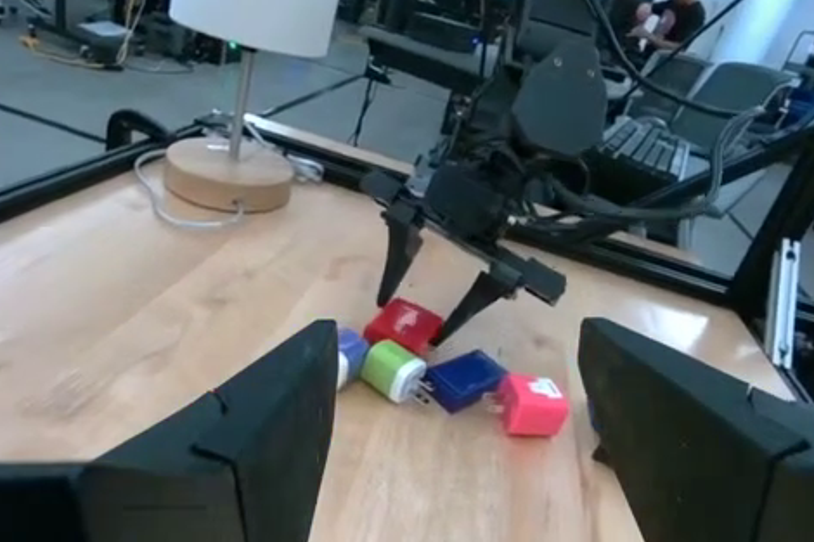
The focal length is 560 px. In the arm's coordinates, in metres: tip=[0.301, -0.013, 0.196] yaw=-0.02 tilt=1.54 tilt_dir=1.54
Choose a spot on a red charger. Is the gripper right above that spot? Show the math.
Red charger: pixel (404, 324)
Going straight down, the gripper lands: below the image
Error right in the image ~ 0.032 m
Error up in the image ~ 0.276 m
Image right, in the arm's axes = (cos(yaw), sin(yaw)) = (cos(-0.02), sin(-0.02)) = (1.000, -0.020)
Image up, in the arm's axes = (-sin(yaw), cos(yaw)) = (0.020, 1.000)
Move = error right * image right + error up * image up = 0.032 * (1.000, -0.020) + 0.276 * (0.020, 1.000) = (0.038, 0.275) m
Goal = tip + move = (0.301, -0.013) + (0.038, 0.275) = (0.339, 0.262) m
Distance to move = sqrt(0.038**2 + 0.275**2) = 0.278 m
Lined up (within 0.02 m)? 0.278 >= 0.02, so no
